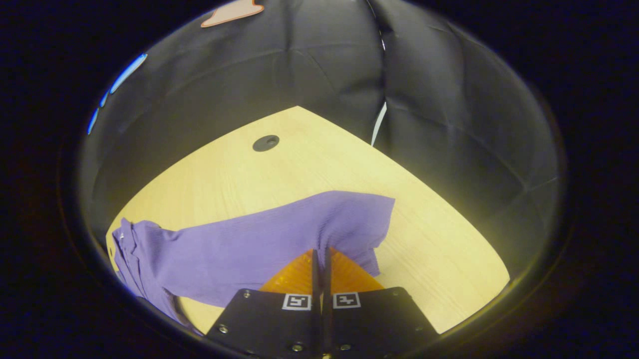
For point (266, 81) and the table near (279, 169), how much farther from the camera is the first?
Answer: 7.3 centimeters.
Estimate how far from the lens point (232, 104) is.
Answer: 31.3 centimeters.
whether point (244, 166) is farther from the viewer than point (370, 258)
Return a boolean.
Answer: True
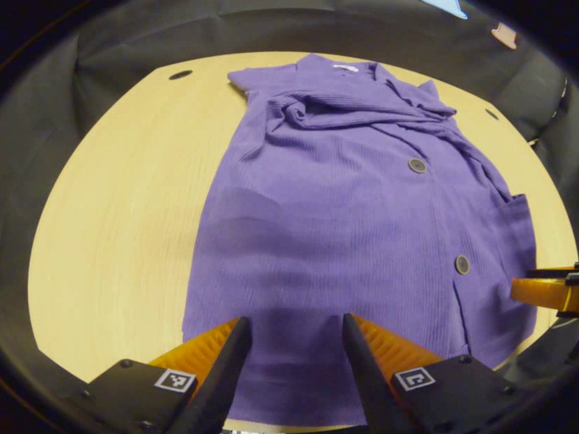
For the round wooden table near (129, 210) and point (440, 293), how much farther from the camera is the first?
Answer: 4.8 centimeters.
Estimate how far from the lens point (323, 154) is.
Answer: 22.2 centimeters.
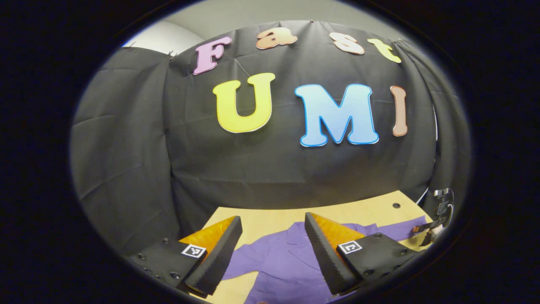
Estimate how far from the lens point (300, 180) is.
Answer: 65.6 centimeters.
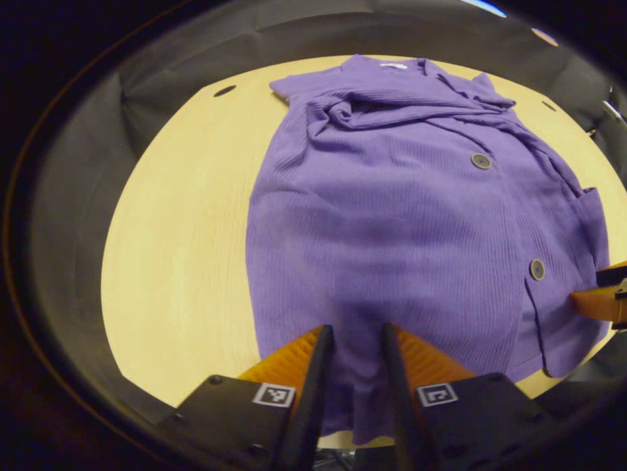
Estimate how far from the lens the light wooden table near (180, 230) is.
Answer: 21.0 centimeters.
